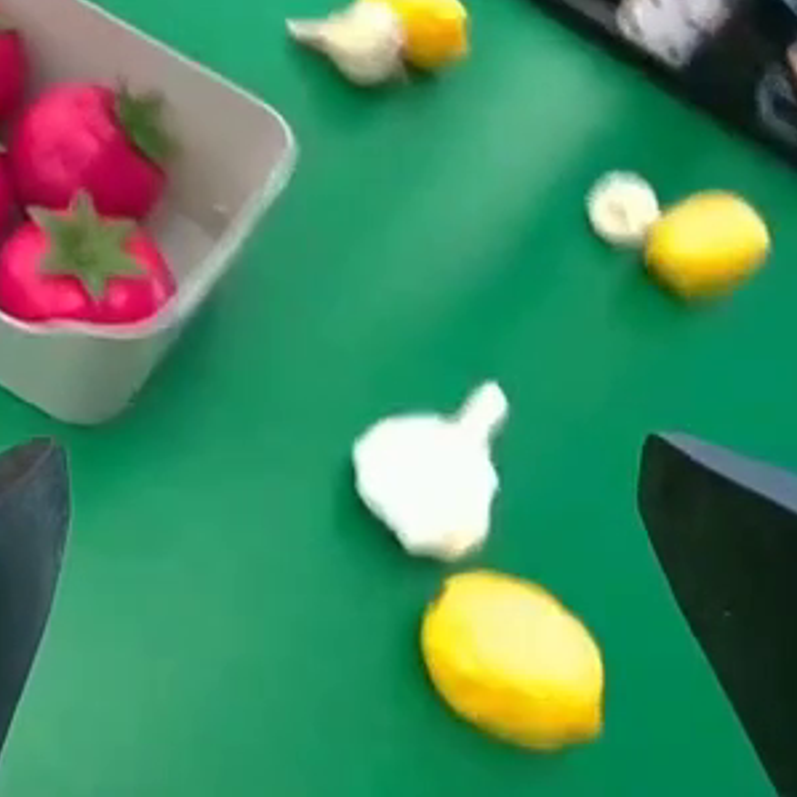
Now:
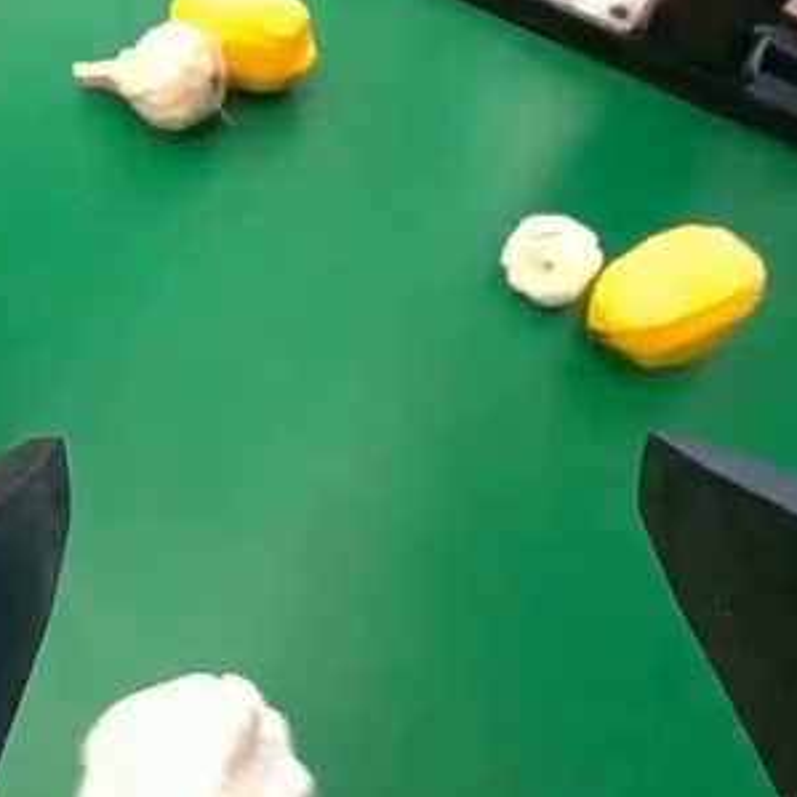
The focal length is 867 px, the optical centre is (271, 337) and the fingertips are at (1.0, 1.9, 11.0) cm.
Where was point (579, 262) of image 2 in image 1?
[643, 211]
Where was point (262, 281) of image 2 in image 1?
[426, 197]
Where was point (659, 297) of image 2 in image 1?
[697, 244]
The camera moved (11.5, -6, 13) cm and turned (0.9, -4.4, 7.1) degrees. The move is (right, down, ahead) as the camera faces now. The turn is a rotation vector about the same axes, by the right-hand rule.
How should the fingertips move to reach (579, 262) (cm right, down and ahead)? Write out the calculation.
In image 1: (643, 211)
Lens distortion: small
Corrected for the turn = (643, 211) rotated by (-0.9, 4.4, -7.1) degrees = (705, 170)
Parallax in x = 705 - 579 = 126 px
Pixels from centre = 705 - 271 = 434 px
Depth = (focal length · move right - pixels from centre · move ahead) / parallax = (867 · 11.5 - 434 · 13) / 126 = (9970.5 - 5642) / 126 = 4328.5 / 126 = 34.4 cm
Right of the camera = (x - centre x) · depth / focal length = (579 - 271) · 34.4 / 867 = 12.2 cm
Down from the camera = (y - centre y) · depth / focal length = (262 - 337) · 34.4 / 867 = -3.0 cm
From the fingertips = (right, down, depth) - fingertips = (12.2, -3.0, 34.4) - (1.0, 1.9, 11.0) = (11.2, -4.9, 23.4) cm
Is that point where the fingertips would close? no
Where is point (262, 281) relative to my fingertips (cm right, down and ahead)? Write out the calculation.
In image 1: (426, 197)
Lens distortion: small
Corrected for the turn = (426, 197) rotated by (-0.9, 4.4, -7.1) degrees = (477, 186)
Parallax in x = 477 - 262 = 215 px
Pixels from centre = 477 - 271 = 206 px
Depth = (focal length · move right - pixels from centre · move ahead) / parallax = (867 · 11.5 - 206 · 13) / 215 = (9970.5 - 2678) / 215 = 7292.5 / 215 = 33.9 cm
Right of the camera = (x - centre x) · depth / focal length = (262 - 271) · 33.9 / 867 = -0.4 cm
Down from the camera = (y - centre y) · depth / focal length = (281 - 337) · 33.9 / 867 = -2.2 cm
From the fingertips = (right, down, depth) - fingertips = (-0.4, -2.2, 33.9) - (1.0, 1.9, 11.0) = (-1.4, -4.1, 22.9) cm
Is that point where the fingertips would close? no
